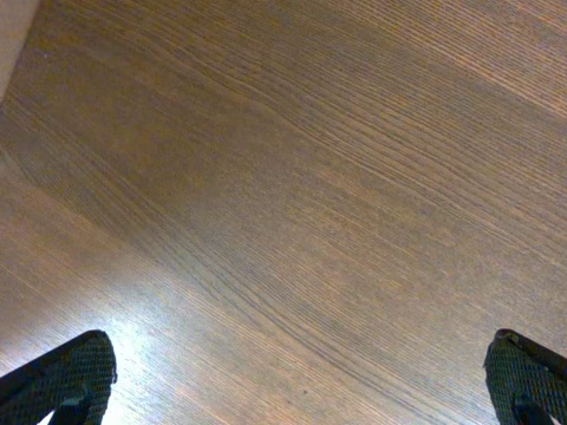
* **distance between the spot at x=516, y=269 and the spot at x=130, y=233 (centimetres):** 35.0
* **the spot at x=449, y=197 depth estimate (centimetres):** 30.7
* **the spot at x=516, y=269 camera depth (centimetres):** 29.6
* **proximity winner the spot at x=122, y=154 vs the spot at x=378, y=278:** spot at x=378, y=278
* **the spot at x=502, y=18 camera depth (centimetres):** 29.2
